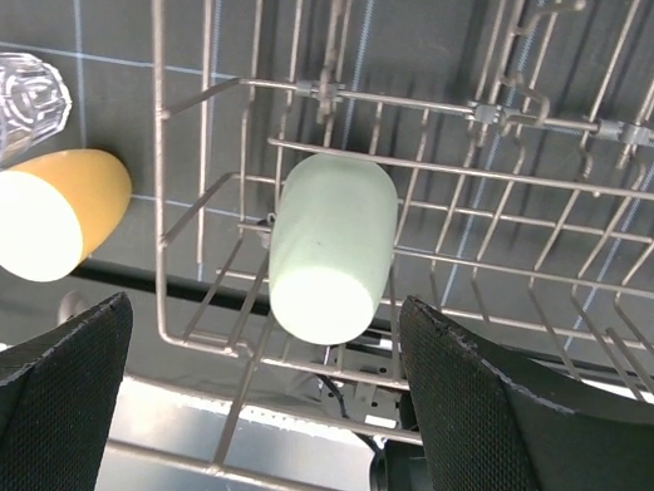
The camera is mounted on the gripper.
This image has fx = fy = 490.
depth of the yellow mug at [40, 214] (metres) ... 0.32
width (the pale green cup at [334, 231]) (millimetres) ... 65
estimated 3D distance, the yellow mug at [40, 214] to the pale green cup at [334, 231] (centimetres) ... 20
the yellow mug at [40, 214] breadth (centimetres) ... 8
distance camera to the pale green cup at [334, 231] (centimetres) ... 25
